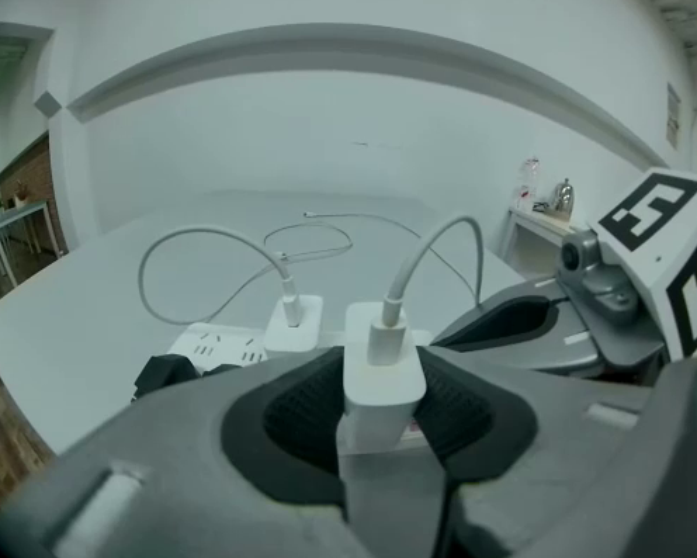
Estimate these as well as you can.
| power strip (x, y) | 217,346 |
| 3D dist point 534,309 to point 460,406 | 9.4 cm. |
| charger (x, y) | 382,375 |
